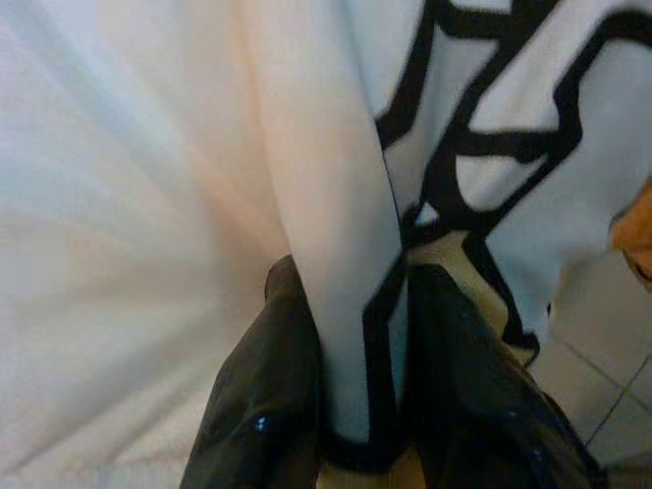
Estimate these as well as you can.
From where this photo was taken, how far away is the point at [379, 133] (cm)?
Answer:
That's 7.4cm.
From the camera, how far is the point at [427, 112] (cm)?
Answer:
The point at [427, 112] sits about 8.1cm away.
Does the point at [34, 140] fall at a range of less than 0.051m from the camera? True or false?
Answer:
false
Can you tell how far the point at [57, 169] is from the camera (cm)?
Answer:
Roughly 8.6cm.
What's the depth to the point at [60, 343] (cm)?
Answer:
9.0cm.
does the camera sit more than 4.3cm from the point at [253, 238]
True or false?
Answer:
true
